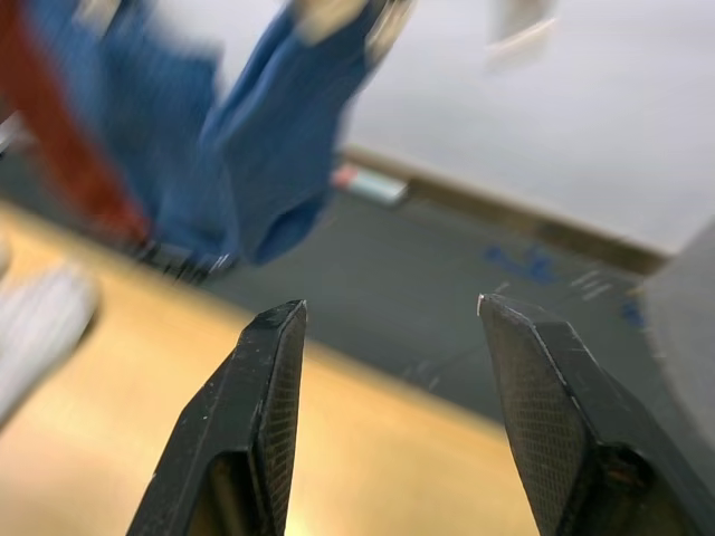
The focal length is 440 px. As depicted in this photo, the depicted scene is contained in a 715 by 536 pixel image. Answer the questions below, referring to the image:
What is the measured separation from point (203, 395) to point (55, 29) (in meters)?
0.228

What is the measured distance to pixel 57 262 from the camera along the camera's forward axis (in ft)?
1.168

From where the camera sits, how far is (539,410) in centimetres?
7.2

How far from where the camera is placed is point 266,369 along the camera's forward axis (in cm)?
7.0

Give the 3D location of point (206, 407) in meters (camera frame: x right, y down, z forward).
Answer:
(-0.023, 0.021, 0.065)

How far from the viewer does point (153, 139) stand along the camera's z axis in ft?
0.802

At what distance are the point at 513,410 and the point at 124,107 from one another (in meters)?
0.238

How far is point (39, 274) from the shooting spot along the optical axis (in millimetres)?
340

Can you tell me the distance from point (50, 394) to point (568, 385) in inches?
14.38

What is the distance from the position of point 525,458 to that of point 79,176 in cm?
31.0

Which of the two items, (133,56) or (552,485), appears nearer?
(552,485)

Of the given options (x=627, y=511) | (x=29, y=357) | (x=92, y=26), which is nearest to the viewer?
(x=627, y=511)

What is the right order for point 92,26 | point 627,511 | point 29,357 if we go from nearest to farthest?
point 627,511, point 92,26, point 29,357

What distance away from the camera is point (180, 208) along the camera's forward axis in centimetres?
28.7

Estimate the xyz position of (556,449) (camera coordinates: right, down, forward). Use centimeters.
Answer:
(3.0, 2.8, 6.6)

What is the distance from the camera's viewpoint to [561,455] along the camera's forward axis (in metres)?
0.065

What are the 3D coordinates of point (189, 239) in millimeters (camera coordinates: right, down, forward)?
(-122, -20, 311)

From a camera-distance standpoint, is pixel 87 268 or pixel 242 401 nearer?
pixel 242 401

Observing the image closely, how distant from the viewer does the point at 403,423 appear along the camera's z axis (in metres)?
0.308

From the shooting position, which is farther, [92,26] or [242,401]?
[92,26]

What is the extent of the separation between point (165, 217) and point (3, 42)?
0.122m

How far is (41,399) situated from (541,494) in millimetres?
358

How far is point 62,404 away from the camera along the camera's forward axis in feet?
1.019
